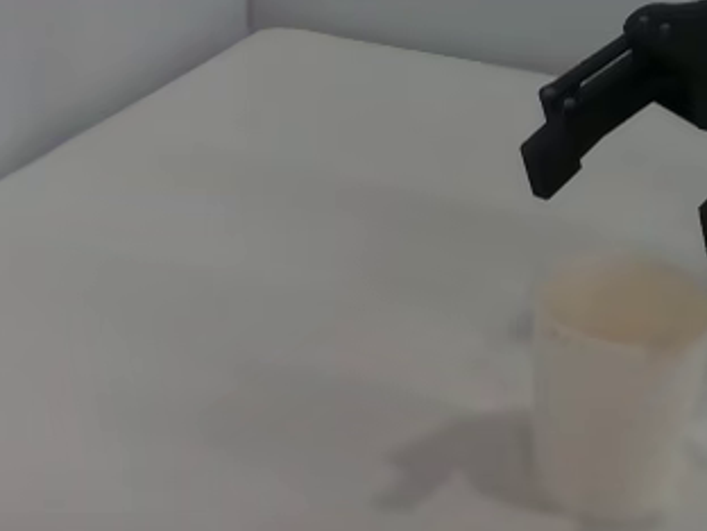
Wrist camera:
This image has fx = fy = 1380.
Q1. What's the z-distance of the spot at pixel column 474, row 19 from the camera?
A1. About 97.8cm.

Q2. Taking 22cm as the threshold, is the cup beyond it from the camera?
A2. Yes.

